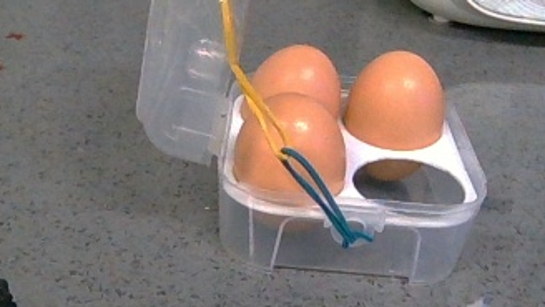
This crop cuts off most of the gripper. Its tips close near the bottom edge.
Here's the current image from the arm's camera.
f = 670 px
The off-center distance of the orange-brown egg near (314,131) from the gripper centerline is 1 in to the right.
